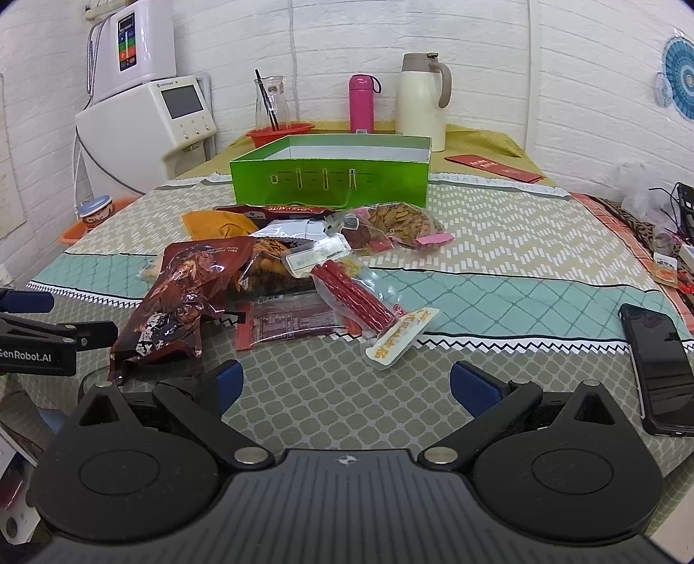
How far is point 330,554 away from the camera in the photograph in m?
0.03

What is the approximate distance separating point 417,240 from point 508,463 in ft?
0.88

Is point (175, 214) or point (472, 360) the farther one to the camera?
point (175, 214)

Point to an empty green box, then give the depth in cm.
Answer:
[335,173], 39.5 cm

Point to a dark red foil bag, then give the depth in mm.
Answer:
[182, 291], 234 mm

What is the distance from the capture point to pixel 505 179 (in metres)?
0.55

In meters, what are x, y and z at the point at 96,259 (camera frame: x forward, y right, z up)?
(0.353, -0.354, 0.033)

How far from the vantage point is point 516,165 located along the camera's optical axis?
0.65m

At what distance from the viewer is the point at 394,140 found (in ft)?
1.77

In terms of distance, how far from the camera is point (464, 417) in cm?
16.7

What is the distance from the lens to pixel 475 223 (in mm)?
375

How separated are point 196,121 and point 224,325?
83.4 centimetres

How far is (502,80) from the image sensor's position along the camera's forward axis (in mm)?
689

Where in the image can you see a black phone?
(659, 368)

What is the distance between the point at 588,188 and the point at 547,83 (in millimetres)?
358

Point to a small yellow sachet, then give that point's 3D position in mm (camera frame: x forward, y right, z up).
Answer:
[219, 225], at (283, -121, 53)

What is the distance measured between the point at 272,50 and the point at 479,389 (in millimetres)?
999

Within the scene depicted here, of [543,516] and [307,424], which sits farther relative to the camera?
[307,424]

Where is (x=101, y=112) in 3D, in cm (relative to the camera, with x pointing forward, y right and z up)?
(66.8, -75.4, 51.9)

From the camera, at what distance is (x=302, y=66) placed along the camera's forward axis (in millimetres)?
770

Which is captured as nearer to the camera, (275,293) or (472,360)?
(472,360)
